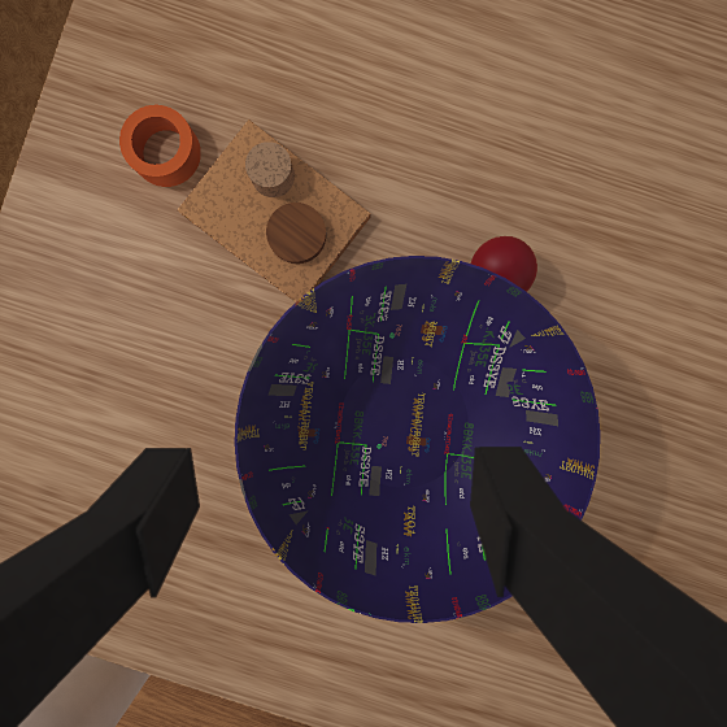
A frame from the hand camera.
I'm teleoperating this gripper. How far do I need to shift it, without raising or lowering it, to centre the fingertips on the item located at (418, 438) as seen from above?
around 4.0 cm
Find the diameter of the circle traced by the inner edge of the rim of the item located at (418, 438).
around 19.3 cm
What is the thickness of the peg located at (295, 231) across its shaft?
around 3.9 cm
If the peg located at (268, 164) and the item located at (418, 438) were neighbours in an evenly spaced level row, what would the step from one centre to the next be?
around 19.0 cm
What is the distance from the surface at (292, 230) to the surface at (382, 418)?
around 14.0 cm
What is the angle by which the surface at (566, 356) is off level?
around 81°
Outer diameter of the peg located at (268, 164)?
around 2.9 cm
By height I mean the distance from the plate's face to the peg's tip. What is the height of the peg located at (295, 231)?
around 0.8 cm
